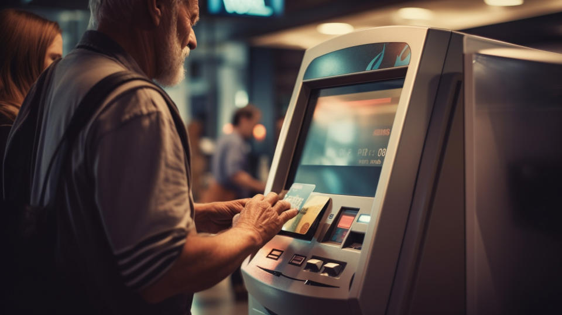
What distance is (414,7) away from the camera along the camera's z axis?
481cm

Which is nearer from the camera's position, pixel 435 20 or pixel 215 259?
pixel 215 259

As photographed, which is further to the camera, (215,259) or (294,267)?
(294,267)

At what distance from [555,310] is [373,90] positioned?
80 cm

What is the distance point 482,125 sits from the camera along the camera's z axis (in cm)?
124

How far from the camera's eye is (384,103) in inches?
58.4

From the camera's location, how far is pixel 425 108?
131 centimetres

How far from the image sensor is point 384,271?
126 centimetres

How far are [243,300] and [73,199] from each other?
3.65 metres

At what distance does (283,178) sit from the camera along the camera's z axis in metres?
1.70

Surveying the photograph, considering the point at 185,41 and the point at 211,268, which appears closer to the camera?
the point at 211,268

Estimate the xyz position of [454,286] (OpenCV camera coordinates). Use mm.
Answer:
(454, 336, 1327)

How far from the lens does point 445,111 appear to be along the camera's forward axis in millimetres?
1293

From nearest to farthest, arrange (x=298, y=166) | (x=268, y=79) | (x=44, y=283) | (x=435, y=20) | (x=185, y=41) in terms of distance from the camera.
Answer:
1. (x=44, y=283)
2. (x=185, y=41)
3. (x=298, y=166)
4. (x=435, y=20)
5. (x=268, y=79)

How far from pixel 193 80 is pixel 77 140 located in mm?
11859

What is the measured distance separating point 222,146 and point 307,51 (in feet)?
10.3

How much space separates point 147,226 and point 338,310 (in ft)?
1.81

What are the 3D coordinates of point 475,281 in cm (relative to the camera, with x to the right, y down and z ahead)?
(47, 30, 122)

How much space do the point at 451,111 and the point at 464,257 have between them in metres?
0.39

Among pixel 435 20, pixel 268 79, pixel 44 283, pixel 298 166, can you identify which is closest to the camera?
pixel 44 283

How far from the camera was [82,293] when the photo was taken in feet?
3.41

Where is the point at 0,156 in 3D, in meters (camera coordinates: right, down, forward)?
(-0.90, 0.00, 1.63)

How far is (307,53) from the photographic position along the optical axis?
1695 mm
